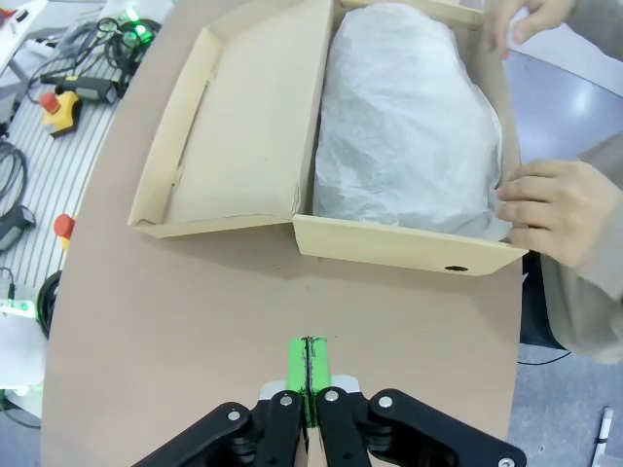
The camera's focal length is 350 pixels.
Question: Tell me how far into the scene the surface at x=86, y=22 sits, measured from the camera. Measure in centimeters. Tell me briefly.
Answer: It's 78.0 cm away.

Question: Relative to the camera, is the surface at x=43, y=26 nearer than the surface at x=362, y=342? Reply YES or NO.
Answer: NO

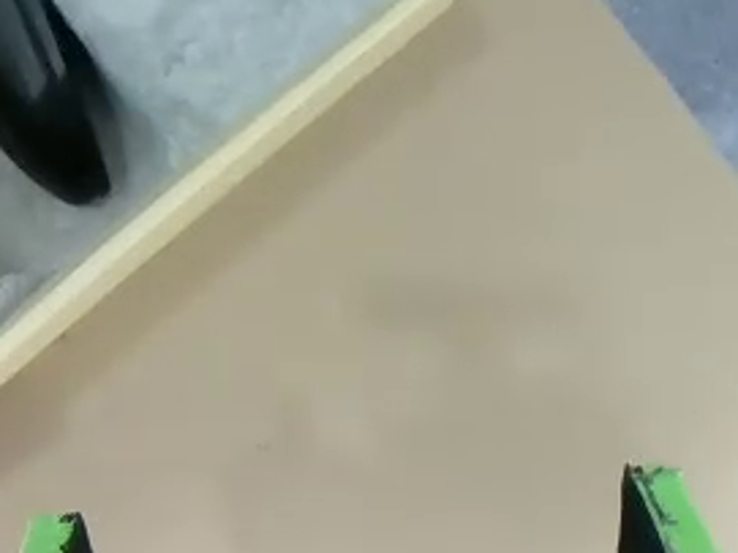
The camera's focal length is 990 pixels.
Question: Tell me how far into the scene the surface at x=132, y=213 sits, measured from the camera. Measure in centimeters. Tell me briefly.
Answer: It's 32.5 cm away.

Question: Relative to the camera, is the surface at x=12, y=358 nearer than the surface at x=9, y=510? Reply YES or NO.
Answer: YES

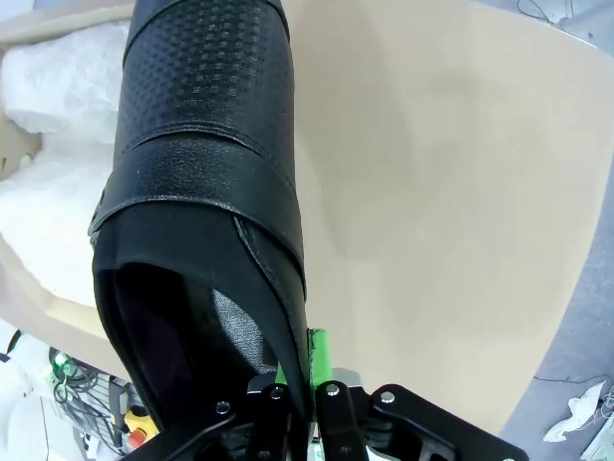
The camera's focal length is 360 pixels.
Question: Tell me how far into the scene the surface at x=256, y=113 sits, measured from the camera. Measure in centimeters. Tell me briefly.
Answer: It's 10.5 cm away.

Question: Relative to the camera, is the surface at x=520, y=322 nearer than the surface at x=424, y=99? Reply YES or NO.
Answer: NO

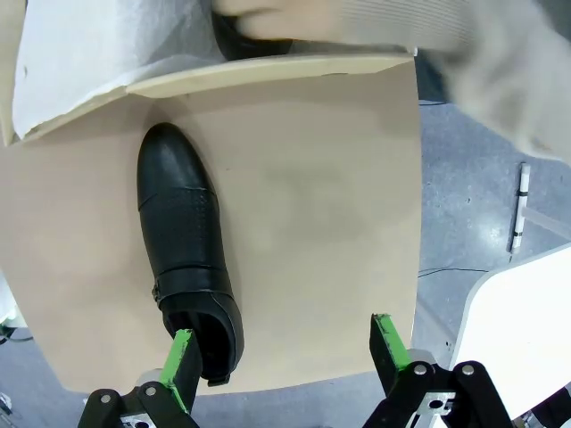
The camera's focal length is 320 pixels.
Question: Tell me how far into the scene the surface at x=523, y=275 sits, measured from the camera. Measure in centimeters. Tell me briefly.
Answer: It's 43.9 cm away.

Question: Relative to the camera, is the surface at x=289, y=343 nearer than the surface at x=120, y=30? Reply YES or NO.
Answer: NO

